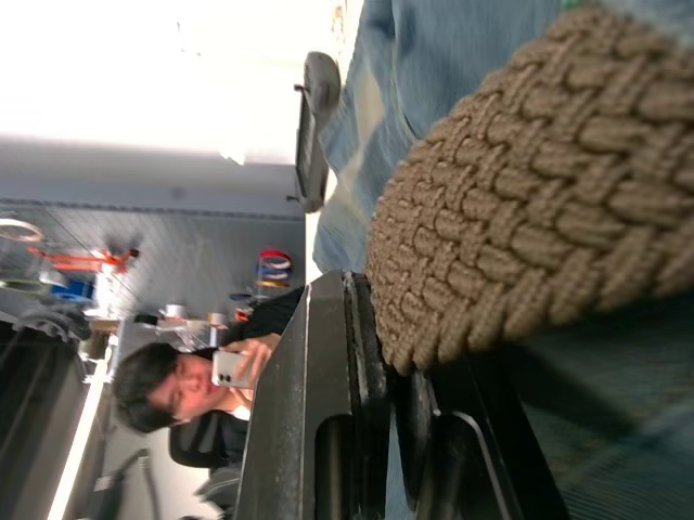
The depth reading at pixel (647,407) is 68 mm.
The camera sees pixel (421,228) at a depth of 65 mm.
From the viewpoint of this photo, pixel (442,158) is 65 mm away.
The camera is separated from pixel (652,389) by 68 mm.
